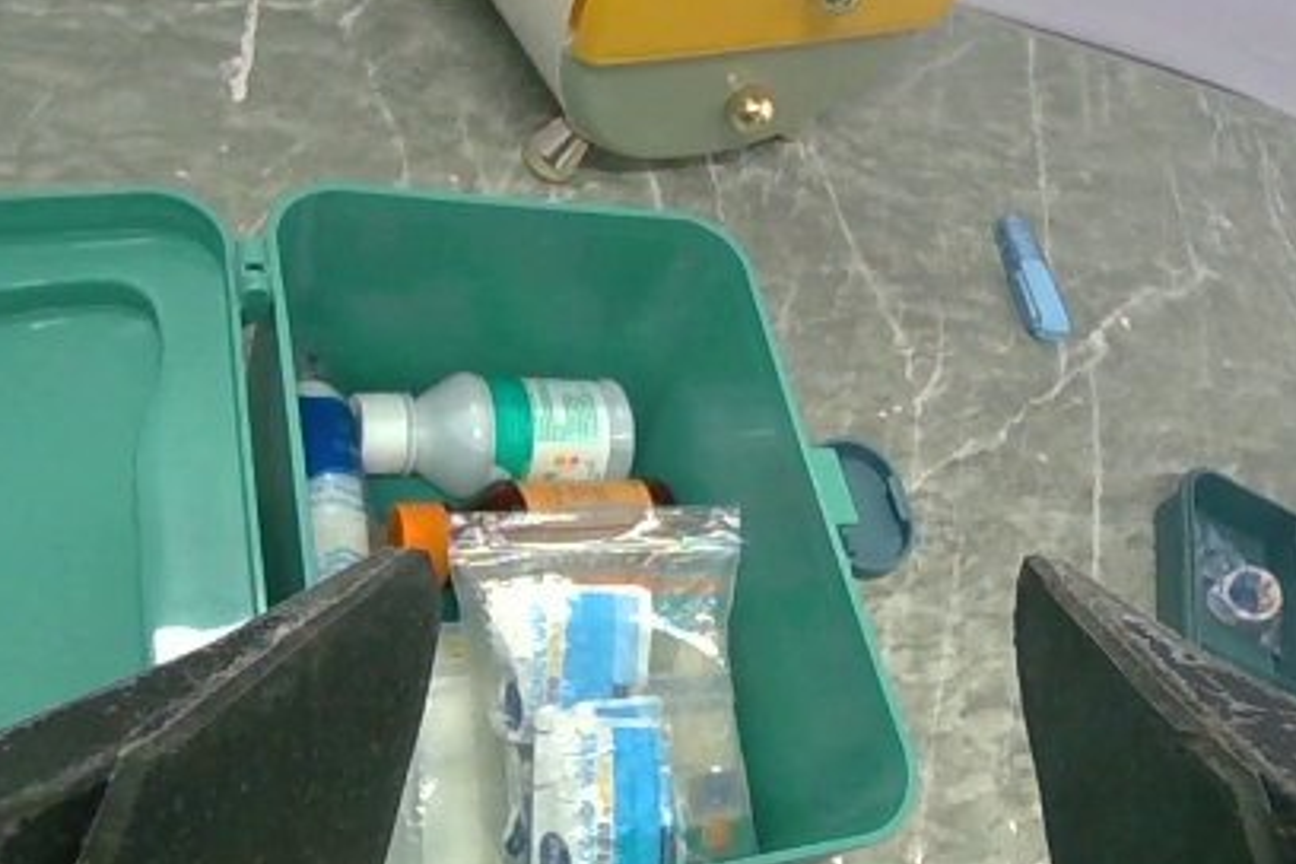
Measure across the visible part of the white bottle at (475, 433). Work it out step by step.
Real span ≈ 9.7 cm
Opposite edges: (362, 448), (630, 414)
Apparent span = sqrt((630 - 362)^2 + (448 - 414)^2) = 270 px
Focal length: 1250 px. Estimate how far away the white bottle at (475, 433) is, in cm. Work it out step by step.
Distance from the camera = focal length * real span / apparent span = 1250 * 9.7 / 270 = 44.9 cm
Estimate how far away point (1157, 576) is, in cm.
62.3
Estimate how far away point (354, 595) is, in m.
0.125
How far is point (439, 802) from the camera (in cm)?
35.5
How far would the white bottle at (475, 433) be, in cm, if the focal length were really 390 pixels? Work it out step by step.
Distance from the camera = focal length * real span / apparent span = 390 * 9.7 / 270 = 14.0 cm
